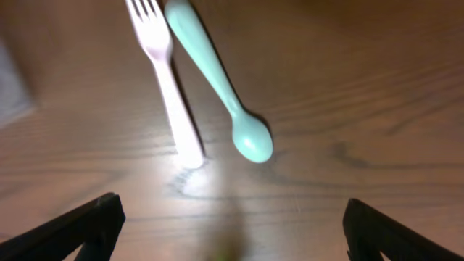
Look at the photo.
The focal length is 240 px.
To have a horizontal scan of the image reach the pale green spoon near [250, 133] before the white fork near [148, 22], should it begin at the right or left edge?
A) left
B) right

B)

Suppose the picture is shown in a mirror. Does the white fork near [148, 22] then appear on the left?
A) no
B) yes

A)

